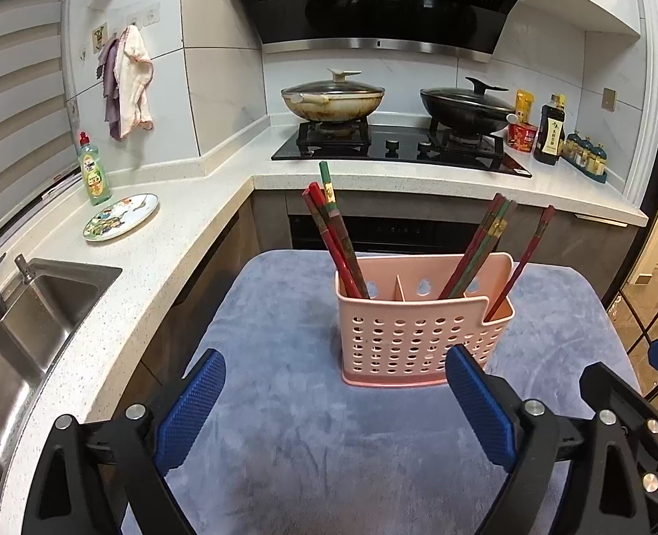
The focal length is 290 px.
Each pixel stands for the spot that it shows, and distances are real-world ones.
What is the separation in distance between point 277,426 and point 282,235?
59.2 centimetres

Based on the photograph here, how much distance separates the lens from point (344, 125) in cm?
87.9

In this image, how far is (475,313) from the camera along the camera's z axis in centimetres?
24.5

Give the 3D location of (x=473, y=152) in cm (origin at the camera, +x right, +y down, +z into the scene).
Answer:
(44.7, -35.6, 78.5)

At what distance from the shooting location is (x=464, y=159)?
2.438 feet

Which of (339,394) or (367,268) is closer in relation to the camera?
(367,268)

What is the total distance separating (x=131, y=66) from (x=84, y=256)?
0.477m

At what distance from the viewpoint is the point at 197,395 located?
0.292ft

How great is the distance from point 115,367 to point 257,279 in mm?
278

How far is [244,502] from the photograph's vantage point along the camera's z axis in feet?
0.723

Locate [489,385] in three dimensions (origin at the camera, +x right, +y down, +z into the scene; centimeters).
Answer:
(5.2, 3.8, 7.9)

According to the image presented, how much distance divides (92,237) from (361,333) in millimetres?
590

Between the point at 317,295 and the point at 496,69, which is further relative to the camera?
the point at 496,69

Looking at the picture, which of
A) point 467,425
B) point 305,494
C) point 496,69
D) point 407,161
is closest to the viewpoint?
point 305,494

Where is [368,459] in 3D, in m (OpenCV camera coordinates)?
(0.040, 0.200, 0.257)

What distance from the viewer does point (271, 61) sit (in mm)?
973

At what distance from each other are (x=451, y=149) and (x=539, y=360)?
0.702m

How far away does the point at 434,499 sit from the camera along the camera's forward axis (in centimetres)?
21.2

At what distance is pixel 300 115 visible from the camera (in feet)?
2.606

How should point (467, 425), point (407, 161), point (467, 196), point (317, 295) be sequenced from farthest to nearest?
1. point (407, 161)
2. point (467, 196)
3. point (317, 295)
4. point (467, 425)

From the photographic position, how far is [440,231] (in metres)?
0.745

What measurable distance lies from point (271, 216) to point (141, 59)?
57.1 centimetres

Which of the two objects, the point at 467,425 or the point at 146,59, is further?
the point at 146,59
